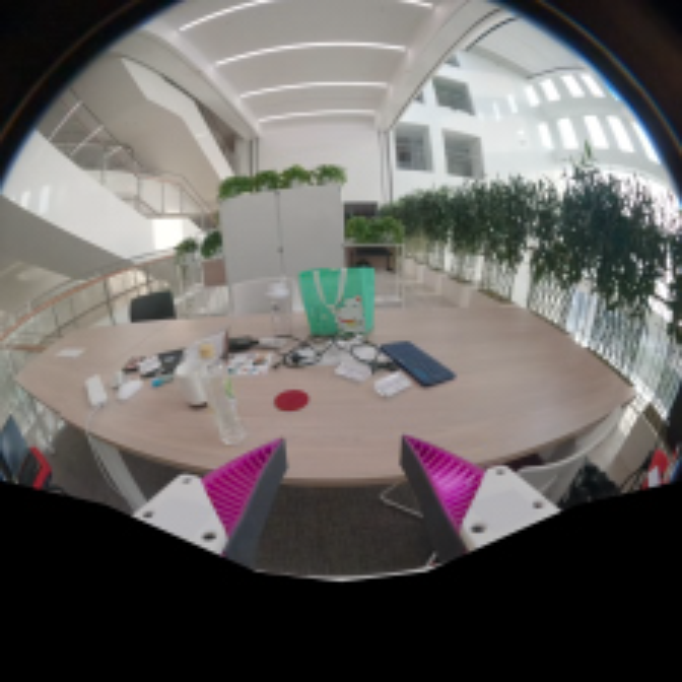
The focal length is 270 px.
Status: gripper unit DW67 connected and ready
Q1. How far is the spot at column 388, row 455 away from the table located at column 336, row 427 in centimetres?
A1. 13.5 centimeters

Q2. Please determine how far apart the spot at column 172, row 302 and the spot at column 427, row 436 are. [centimetres]
A2. 198.3 centimeters

Q3. What is the distance between the camera and the table located at column 336, row 427 in centimetres?
A3. 56.0 centimeters

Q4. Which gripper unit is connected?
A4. DW67

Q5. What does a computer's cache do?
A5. It keeps frequently used data close at hand so it can be accessed faster.

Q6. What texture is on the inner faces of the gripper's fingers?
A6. Ridges

Q7. Tell me the distance from the camera to the spot at column 339, row 248. [centimetres]
A7. 317.7 centimeters

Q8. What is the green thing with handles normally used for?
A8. Carrying things

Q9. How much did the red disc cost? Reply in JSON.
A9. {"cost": null, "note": "can't tell from the photo"}

